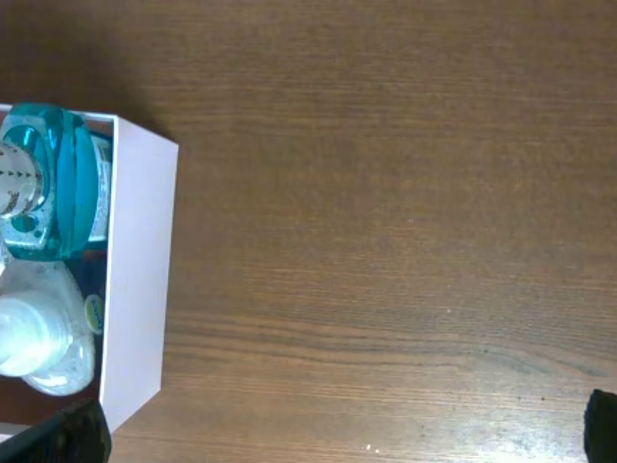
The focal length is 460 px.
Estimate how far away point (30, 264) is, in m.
0.254
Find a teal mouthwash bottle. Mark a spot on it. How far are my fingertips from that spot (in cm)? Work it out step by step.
Where the fingertips would meet: pixel (328, 424), depth ~ 9.5 cm
Teal mouthwash bottle: pixel (30, 178), depth ~ 20.5 cm
Forward = object depth - fingertip depth = 20.5 - 9.5 = 11.0 cm
Right of the fingertips ~ -13.4 cm
Down from the fingertips ~ -6.9 cm
Total distance = sqrt(forward**2 + right**2 + down**2) = sqrt(11.0**2 + (-13.4)**2 + (-6.9)**2) = 18.7 cm
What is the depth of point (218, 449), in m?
0.362
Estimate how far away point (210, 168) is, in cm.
34.6
